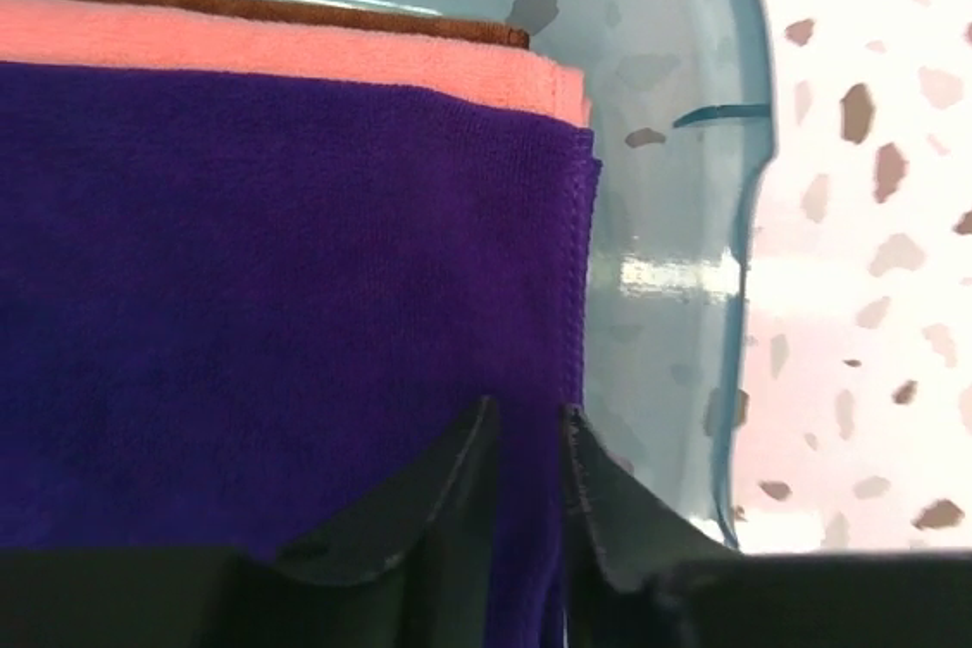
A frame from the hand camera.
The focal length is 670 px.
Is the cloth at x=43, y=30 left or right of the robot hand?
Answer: Left
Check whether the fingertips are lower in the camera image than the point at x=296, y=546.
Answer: No
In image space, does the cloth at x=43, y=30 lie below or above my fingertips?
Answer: Above
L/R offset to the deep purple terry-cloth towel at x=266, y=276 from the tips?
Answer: Left by 0.060 meters
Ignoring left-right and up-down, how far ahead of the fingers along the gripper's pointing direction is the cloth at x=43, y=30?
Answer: About 0.074 meters
